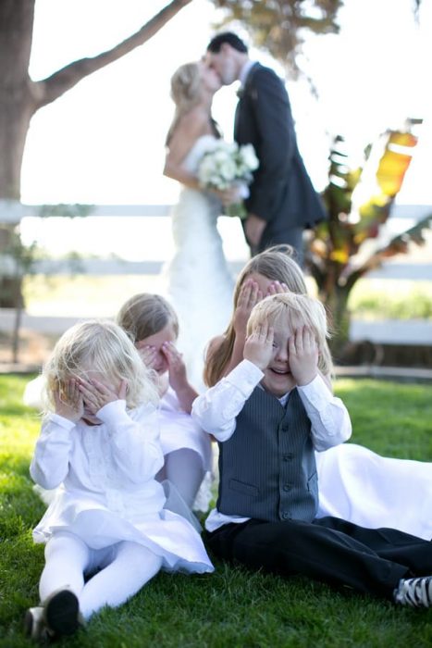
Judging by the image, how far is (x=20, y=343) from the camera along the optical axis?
9.59 metres

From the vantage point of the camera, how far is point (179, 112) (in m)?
5.27

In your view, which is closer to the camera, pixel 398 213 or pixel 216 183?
pixel 216 183

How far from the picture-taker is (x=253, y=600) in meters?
2.37

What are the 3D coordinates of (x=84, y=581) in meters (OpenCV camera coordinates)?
(-0.40, 0.79, 2.50)

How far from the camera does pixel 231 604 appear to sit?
7.68ft

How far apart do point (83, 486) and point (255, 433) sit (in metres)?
0.60

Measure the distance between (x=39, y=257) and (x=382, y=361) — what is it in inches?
150

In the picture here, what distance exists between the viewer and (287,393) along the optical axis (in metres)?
2.79

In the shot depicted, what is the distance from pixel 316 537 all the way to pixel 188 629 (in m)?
0.52

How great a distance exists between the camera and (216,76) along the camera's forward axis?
5227mm

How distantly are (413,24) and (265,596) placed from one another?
25.9 ft

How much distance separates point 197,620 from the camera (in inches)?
87.3

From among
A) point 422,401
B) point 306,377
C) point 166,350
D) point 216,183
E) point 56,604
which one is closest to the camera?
point 56,604

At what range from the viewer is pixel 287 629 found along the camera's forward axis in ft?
7.14

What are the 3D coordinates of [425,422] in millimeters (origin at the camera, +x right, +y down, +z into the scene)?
(1299, 610, 5023)

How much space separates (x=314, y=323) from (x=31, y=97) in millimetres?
7532

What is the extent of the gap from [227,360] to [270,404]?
0.44 meters

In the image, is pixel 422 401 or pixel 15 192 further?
pixel 15 192

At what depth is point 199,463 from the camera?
3.17 metres

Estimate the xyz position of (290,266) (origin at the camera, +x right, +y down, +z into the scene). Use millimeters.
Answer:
(298, -230, 3230)

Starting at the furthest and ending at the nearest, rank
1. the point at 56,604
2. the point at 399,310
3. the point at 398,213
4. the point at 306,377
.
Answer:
the point at 399,310, the point at 398,213, the point at 306,377, the point at 56,604

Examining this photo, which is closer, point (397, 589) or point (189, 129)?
point (397, 589)
